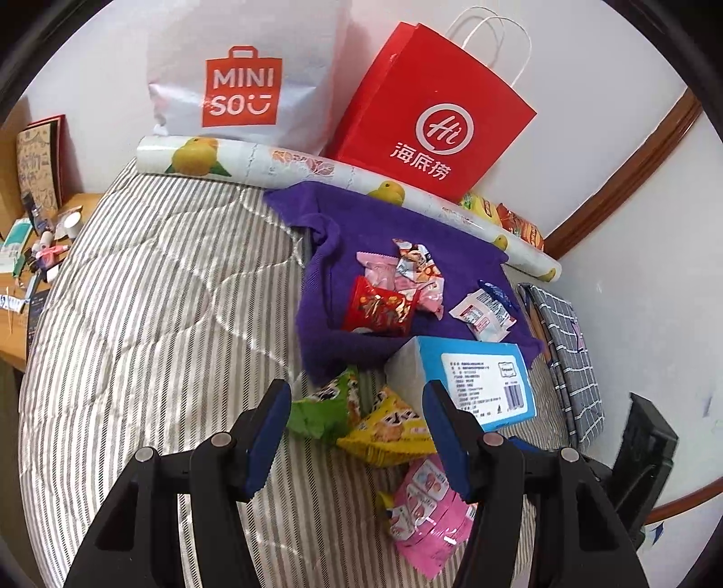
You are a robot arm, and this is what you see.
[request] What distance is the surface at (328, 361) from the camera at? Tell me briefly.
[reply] Looks like 21.2 cm.
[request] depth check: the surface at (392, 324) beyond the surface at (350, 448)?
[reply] yes
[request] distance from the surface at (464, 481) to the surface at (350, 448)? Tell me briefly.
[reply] Approximately 9.8 cm.
